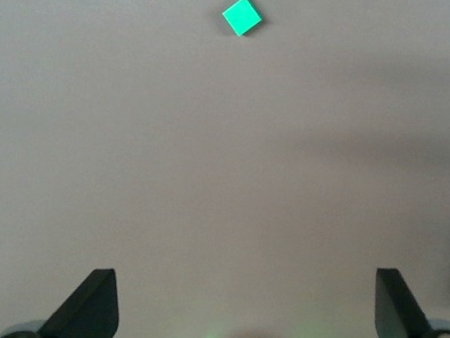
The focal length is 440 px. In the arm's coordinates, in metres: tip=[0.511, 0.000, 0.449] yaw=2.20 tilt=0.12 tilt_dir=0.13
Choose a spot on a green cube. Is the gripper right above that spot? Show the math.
Green cube: pixel (242, 17)
Spot straight below the gripper: (286, 113)
Offset right in the picture ≈ -0.051 m
Offset up in the picture ≈ 0.127 m
Picture right, in the arm's axes = (cos(yaw), sin(yaw)) = (cos(2.20), sin(2.20)) = (-0.589, 0.808)
Picture up, in the arm's axes = (-sin(yaw), cos(yaw)) = (-0.808, -0.589)
Move = offset right * picture right + offset up * picture up = -0.051 * (-0.589, 0.808) + 0.127 * (-0.808, -0.589) = (-0.073, -0.116) m
New position = tip + move = (0.511, 0.000) + (-0.073, -0.116) = (0.438, -0.116) m
Length of the move = sqrt((-0.073)^2 + (-0.116)^2) = 0.137 m
Lined up (within 0.02 m)? 0.137 >= 0.02, so no
